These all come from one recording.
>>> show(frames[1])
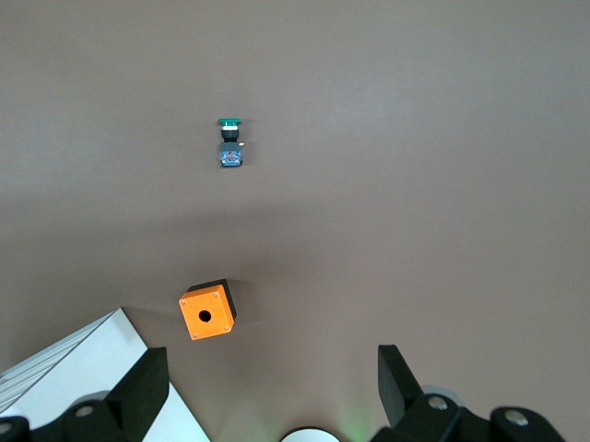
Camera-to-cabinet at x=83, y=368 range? approximately 51.7 cm
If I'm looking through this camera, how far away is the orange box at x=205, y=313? approximately 62.0 cm
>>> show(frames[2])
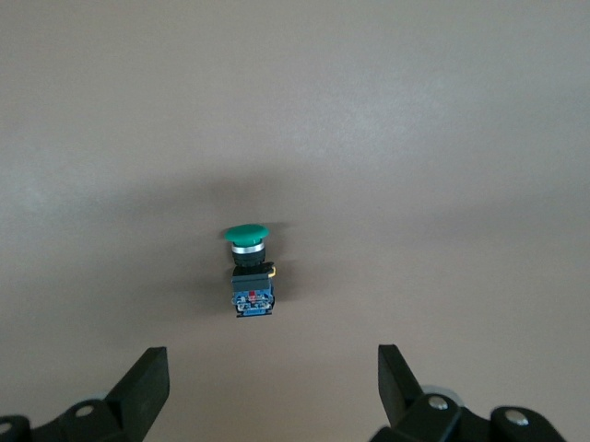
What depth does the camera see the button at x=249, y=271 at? approximately 31.6 cm
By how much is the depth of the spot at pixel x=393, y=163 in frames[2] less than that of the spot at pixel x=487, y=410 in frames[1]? 38.5 cm
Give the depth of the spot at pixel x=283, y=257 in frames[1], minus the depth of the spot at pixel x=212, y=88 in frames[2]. 34.2 cm
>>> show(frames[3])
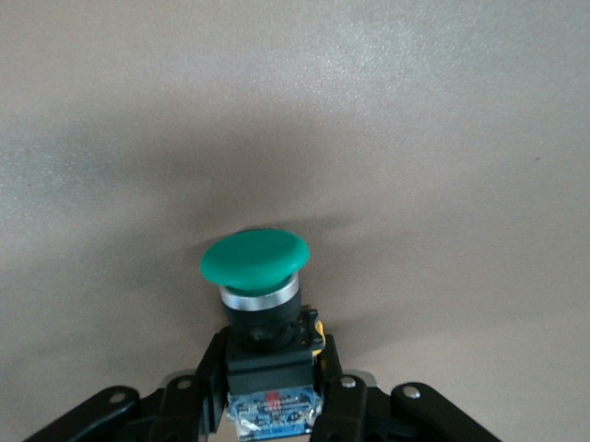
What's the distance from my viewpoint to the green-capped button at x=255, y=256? approximately 12.7 cm
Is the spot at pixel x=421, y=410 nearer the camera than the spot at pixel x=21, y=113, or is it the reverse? the spot at pixel x=421, y=410
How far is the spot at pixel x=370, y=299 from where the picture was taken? approximately 15.4 cm
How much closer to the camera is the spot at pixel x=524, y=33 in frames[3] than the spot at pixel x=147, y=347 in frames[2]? 22.7 cm
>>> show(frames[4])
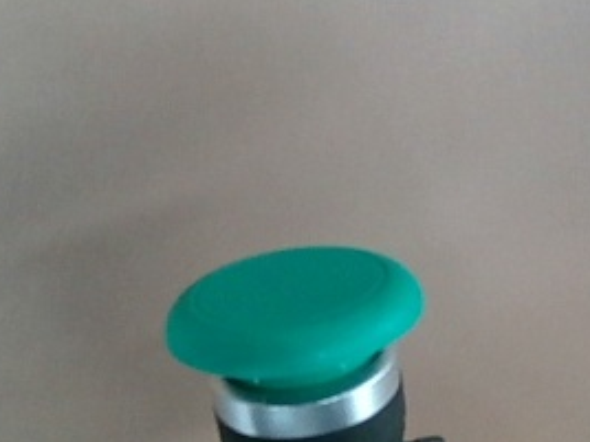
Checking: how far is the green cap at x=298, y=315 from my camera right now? approximately 12.9 cm
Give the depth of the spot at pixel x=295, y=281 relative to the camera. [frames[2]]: approximately 34.1 cm
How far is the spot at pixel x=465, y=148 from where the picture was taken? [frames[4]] approximately 28.2 cm
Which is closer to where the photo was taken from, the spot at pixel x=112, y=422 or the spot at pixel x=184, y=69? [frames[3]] the spot at pixel x=112, y=422
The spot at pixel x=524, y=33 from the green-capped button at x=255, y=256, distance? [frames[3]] approximately 12.4 cm
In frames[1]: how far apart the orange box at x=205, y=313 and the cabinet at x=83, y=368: approximately 19.2 cm
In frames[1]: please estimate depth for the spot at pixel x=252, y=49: approximately 58.1 cm
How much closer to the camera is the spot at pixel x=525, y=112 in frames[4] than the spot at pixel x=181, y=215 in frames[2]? 5.1 cm
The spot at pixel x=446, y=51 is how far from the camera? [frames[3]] approximately 12.6 cm
